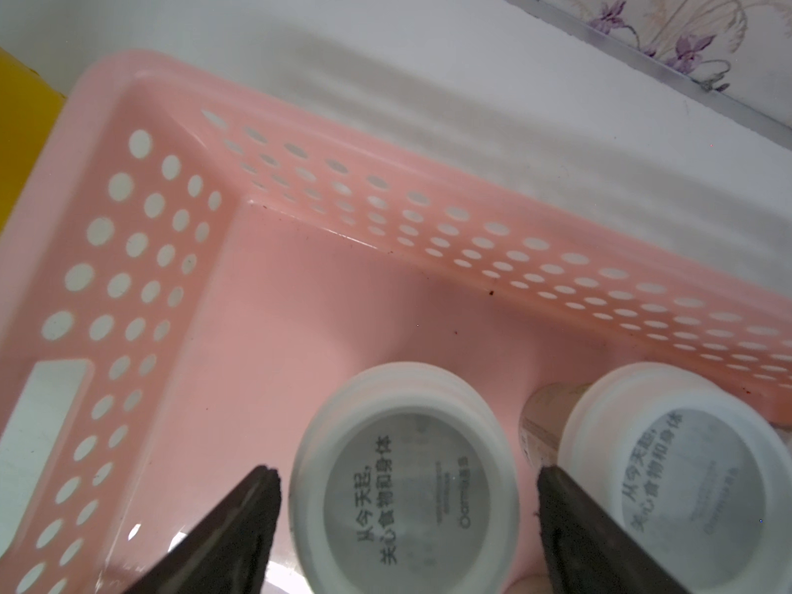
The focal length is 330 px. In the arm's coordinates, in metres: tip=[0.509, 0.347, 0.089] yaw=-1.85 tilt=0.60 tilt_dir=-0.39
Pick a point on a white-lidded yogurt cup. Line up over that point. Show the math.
White-lidded yogurt cup: at (401, 494)
Spot straight below the gripper: (399, 485)
Error right in the image ≈ 0.000 m
Error up in the image ≈ -0.001 m
Image right, in the arm's axes = (cos(yaw), sin(yaw)) = (cos(-1.85), sin(-1.85)) = (-0.276, -0.961)
Image up, in the arm's axes = (-sin(yaw), cos(yaw)) = (0.961, -0.276)
Move = error right * image right + error up * image up = 0.000 * (-0.276, -0.961) + (-0.001) * (0.961, -0.276) = (-0.001, 0.000) m
New position = tip + move = (0.509, 0.347) + (-0.001, 0.000) = (0.508, 0.347) m
Distance to move = sqrt((-0.001)^2 + 0.000^2) = 0.001 m
Already lined up (within 0.02 m)? 0.001 < 0.02, so yes
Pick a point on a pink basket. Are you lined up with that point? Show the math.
Pink basket: at (139, 247)
Spot straight below the gripper: (399, 485)
Error right in the image ≈ -0.098 m
Error up in the image ≈ 0.071 m
Image right, in the arm's axes = (cos(yaw), sin(yaw)) = (cos(-1.85), sin(-1.85)) = (-0.276, -0.961)
Image up, in the arm's axes = (-sin(yaw), cos(yaw)) = (0.961, -0.276)
Move = error right * image right + error up * image up = -0.098 * (-0.276, -0.961) + 0.071 * (0.961, -0.276) = (0.095, 0.075) m
New position = tip + move = (0.509, 0.347) + (0.095, 0.075) = (0.604, 0.422) m
Distance to move = sqrt(0.095^2 + 0.075^2) = 0.121 m
Lined up (within 0.02 m)? 0.121 >= 0.02, so no
